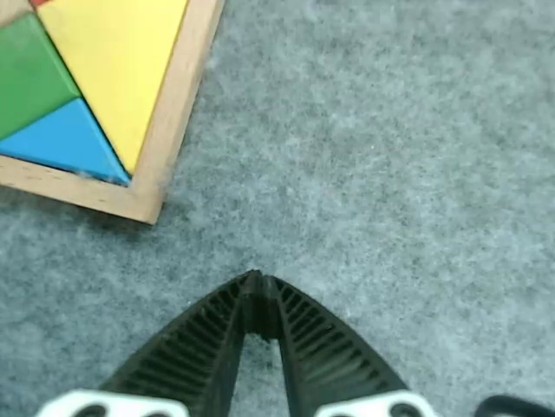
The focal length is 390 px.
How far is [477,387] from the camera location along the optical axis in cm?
13.3

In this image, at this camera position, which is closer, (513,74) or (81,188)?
(81,188)

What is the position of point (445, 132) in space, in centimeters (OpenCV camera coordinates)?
(5.8, -2.8, 14.5)

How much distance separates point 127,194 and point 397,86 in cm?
10.4

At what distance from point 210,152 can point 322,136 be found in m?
0.041

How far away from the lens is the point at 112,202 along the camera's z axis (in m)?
0.128

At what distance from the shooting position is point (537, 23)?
0.153m

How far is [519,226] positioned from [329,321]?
0.087 meters

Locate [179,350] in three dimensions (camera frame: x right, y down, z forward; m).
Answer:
(-0.025, 0.032, 0.090)

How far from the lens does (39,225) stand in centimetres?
13.3

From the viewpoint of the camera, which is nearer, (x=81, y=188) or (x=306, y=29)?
(x=81, y=188)

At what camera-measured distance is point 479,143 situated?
0.145m

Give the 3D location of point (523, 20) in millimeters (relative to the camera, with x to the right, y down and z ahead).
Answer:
(92, -74, 153)

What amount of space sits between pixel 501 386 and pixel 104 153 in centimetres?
15.4

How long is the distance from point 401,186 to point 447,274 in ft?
0.114

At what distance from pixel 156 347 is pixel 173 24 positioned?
107mm

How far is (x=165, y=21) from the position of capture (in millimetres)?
136

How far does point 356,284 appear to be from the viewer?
136 millimetres

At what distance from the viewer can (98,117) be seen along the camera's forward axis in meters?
0.130

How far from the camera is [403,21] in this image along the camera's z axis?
0.493 ft
